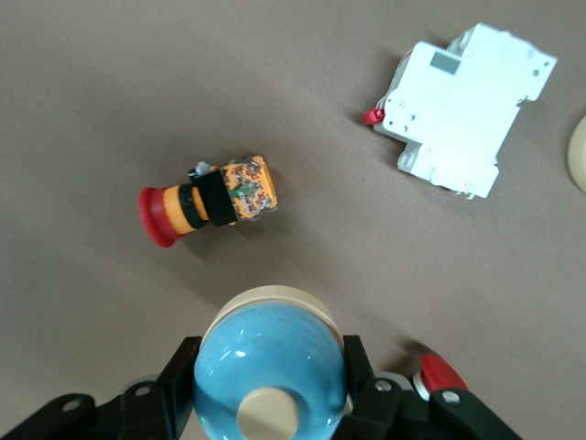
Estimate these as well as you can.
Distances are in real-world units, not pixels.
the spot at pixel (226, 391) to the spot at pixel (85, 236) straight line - 7.2 in
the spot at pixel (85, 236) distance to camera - 9.6 in
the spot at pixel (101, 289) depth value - 10.0 in
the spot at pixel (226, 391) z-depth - 4.6 in
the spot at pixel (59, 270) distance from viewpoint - 9.9 in
